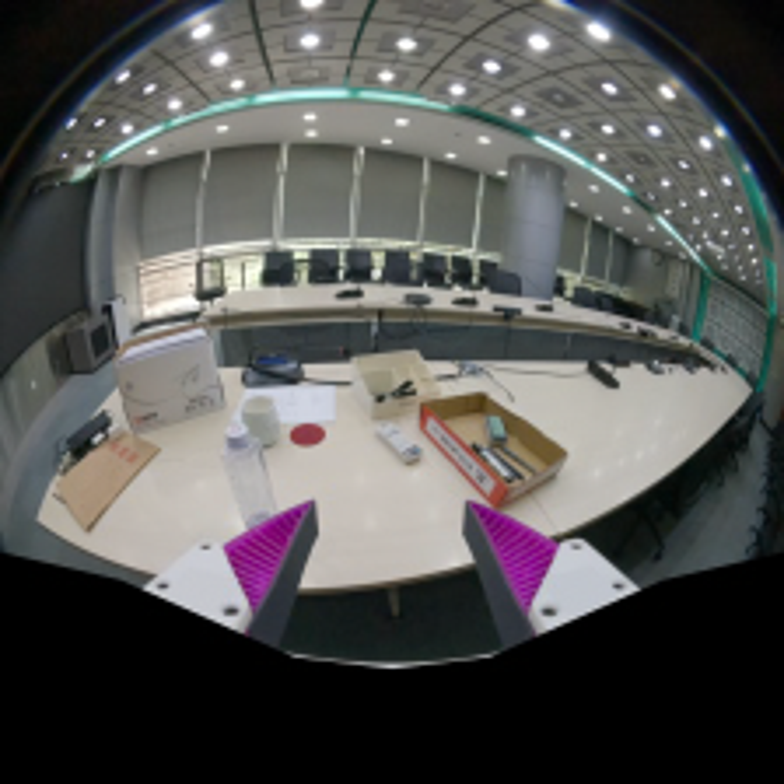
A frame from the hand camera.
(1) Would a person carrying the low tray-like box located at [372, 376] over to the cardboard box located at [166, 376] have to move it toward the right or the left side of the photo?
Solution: left
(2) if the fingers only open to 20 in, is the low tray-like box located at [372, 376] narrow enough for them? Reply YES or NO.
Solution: YES
